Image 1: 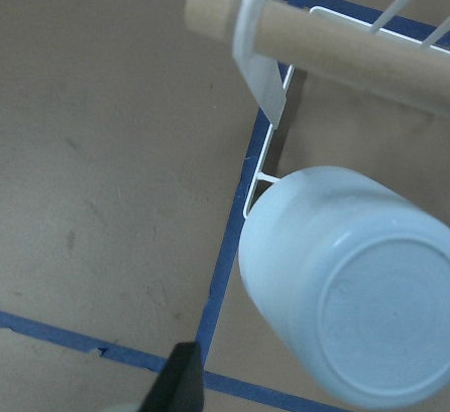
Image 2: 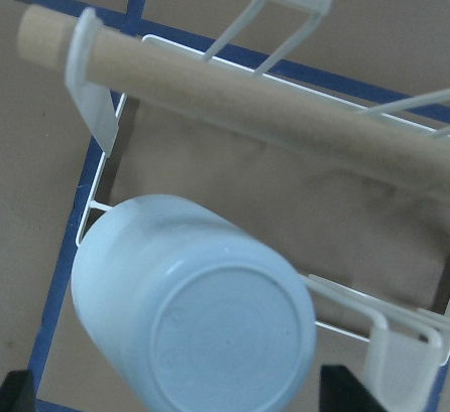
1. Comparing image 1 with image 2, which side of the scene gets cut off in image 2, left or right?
left
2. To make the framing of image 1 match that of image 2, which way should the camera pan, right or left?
right
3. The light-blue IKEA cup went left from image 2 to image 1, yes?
no
